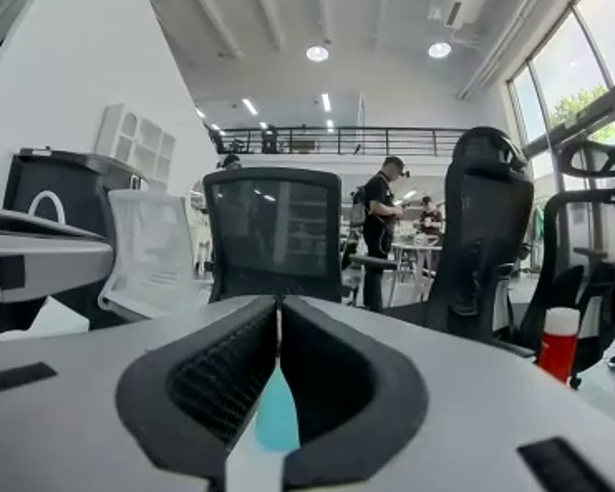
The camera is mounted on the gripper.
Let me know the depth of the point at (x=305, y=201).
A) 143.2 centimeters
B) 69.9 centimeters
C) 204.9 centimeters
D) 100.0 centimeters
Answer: B) 69.9 centimeters
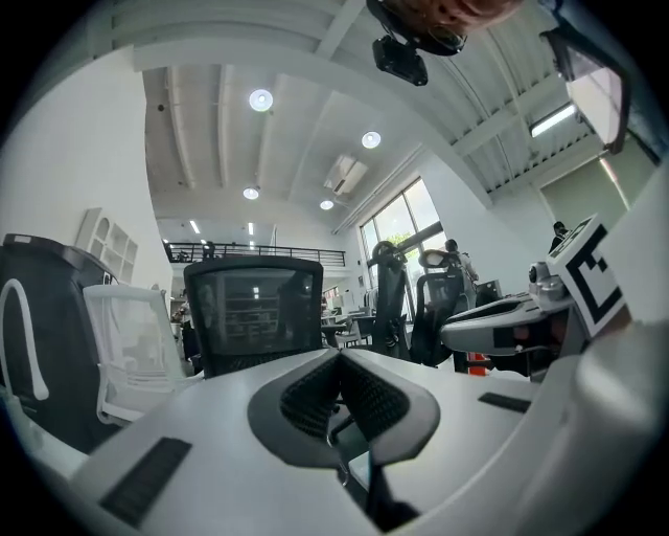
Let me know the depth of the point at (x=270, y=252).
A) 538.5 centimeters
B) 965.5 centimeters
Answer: A) 538.5 centimeters
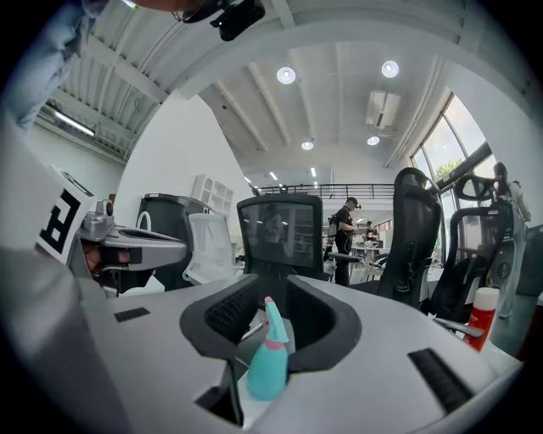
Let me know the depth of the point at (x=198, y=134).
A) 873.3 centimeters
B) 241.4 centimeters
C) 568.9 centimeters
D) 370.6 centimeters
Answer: B) 241.4 centimeters
